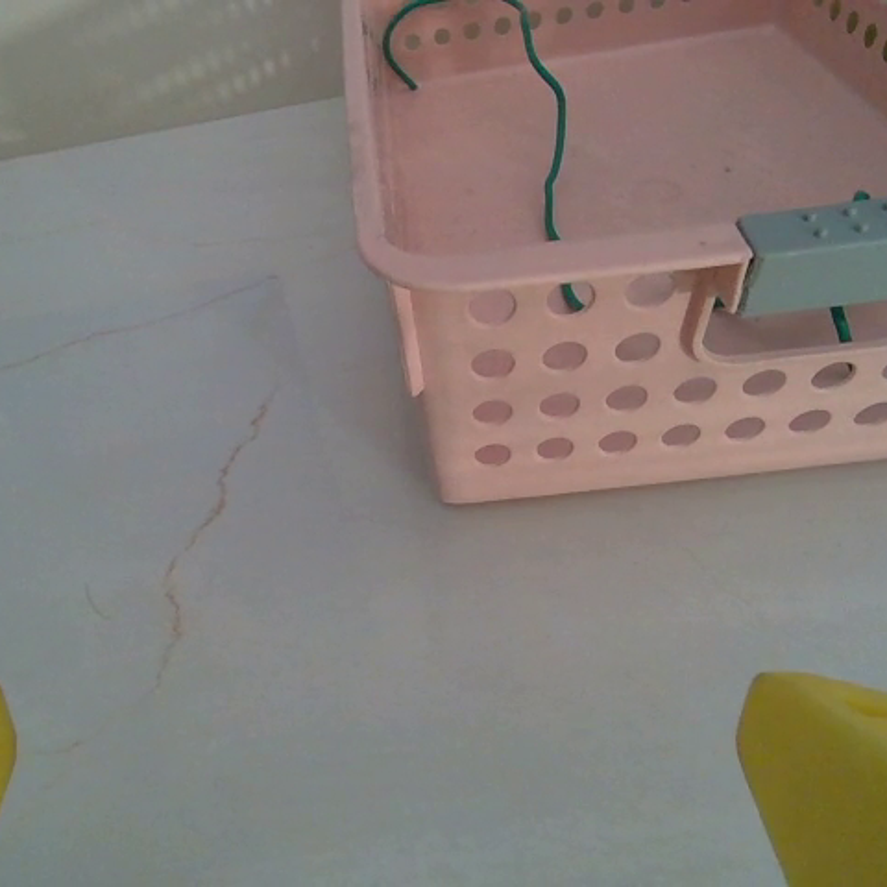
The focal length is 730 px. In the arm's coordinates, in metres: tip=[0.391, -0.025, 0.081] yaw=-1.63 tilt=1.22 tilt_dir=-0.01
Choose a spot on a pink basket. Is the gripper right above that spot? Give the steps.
Pink basket: pixel (584, 396)
Going straight down, the gripper lands at: (419, 857)
Error right in the picture ≈ 0.044 m
Error up in the picture ≈ 0.075 m
Picture right, in the arm's axes = (cos(yaw), sin(yaw)) = (cos(-1.63), sin(-1.63)) = (-0.059, -0.998)
Picture up, in the arm's axes = (-sin(yaw), cos(yaw)) = (0.998, -0.059)
Move = error right * picture right + error up * picture up = 0.044 * (-0.059, -0.998) + 0.075 * (0.998, -0.059) = (0.072, -0.048) m
New position = tip + move = (0.391, -0.025) + (0.072, -0.048) = (0.463, -0.073) m
Length of the move = sqrt(0.072^2 + (-0.048)^2) = 0.087 m
Lined up (within 0.02 m)? 0.087 >= 0.02, so no
